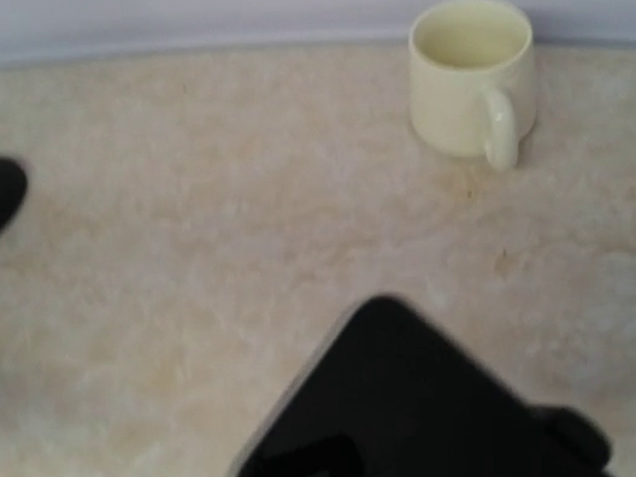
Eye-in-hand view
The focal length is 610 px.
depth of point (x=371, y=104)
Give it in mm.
Approximately 526 millimeters.
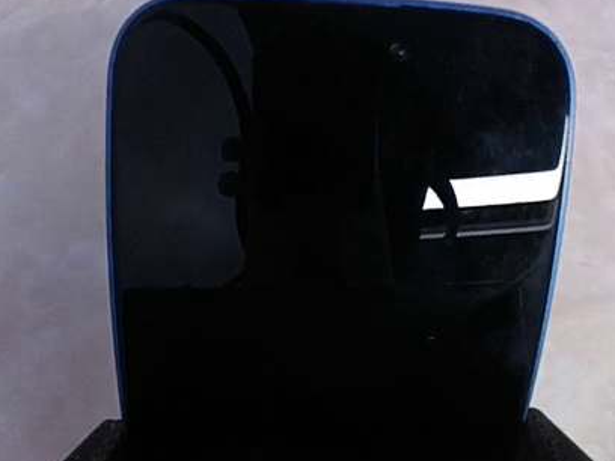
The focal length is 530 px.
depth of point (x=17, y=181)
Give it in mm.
Approximately 192 millimeters.
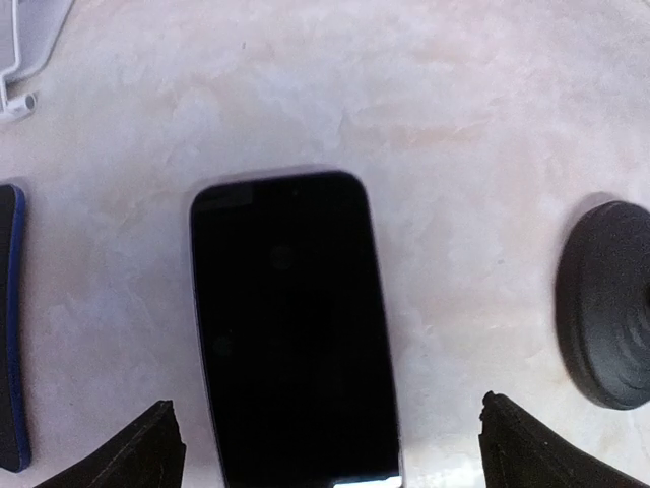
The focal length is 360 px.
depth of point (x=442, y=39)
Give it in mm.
Approximately 174 millimeters.
